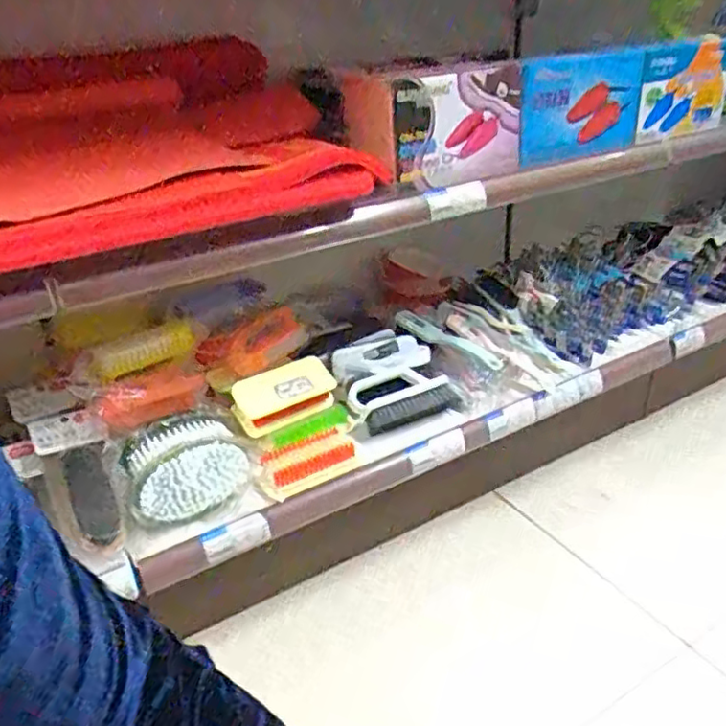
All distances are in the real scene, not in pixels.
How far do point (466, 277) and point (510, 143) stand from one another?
0.32m

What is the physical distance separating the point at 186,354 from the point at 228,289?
13.0cm

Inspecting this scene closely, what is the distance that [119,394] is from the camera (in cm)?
81.8

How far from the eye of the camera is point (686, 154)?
103.2 cm

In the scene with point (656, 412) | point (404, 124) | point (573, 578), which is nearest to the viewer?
point (404, 124)

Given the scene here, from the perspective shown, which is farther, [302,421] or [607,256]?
[607,256]

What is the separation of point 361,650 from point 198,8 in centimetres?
76.4

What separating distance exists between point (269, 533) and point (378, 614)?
19.2 centimetres

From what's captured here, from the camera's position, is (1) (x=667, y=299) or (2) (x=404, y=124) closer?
(2) (x=404, y=124)

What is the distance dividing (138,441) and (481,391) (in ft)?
1.59

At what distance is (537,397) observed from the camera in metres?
0.97

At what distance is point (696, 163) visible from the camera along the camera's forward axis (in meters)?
1.07

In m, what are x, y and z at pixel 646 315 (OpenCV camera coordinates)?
(0.489, -0.082, 1.136)

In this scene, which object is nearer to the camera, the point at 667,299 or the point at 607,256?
the point at 667,299

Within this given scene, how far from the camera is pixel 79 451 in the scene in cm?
80.4

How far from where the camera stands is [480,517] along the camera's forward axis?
1013mm

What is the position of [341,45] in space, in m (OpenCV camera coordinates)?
(-0.028, -0.414, 0.857)

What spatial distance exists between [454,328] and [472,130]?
1.097 ft

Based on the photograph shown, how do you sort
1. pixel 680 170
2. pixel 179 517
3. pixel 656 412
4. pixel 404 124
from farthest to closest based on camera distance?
pixel 656 412
pixel 680 170
pixel 404 124
pixel 179 517

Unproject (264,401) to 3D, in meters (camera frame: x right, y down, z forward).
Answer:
(-0.134, 0.053, 0.899)

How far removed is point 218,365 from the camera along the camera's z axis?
0.95 metres

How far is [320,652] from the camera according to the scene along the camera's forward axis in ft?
2.73

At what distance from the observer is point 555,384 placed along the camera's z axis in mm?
1000
